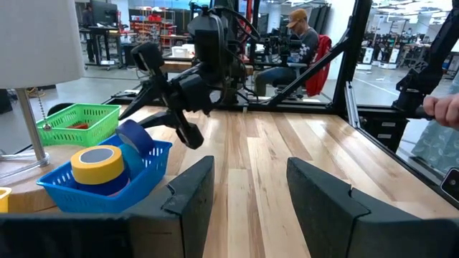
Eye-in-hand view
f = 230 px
(1) how should u move the fingers to reach the blue basket at (75, 201) (side, height, depth)
No need to be exact. Reply in plain English.
Solution: Move the gripper 21 cm left, 13 cm down and 15 cm forward.
(2) Does aligning the hand with the yellow tape roll at (97, 165) involve moving right?
Solution: no
(3) How far in front of the tool tip does the yellow tape roll at (97, 165) sit along the tool axis, ignoring sideways offset? No need to be exact. Reply in plain English.
Solution: 17 cm from the fingertips.
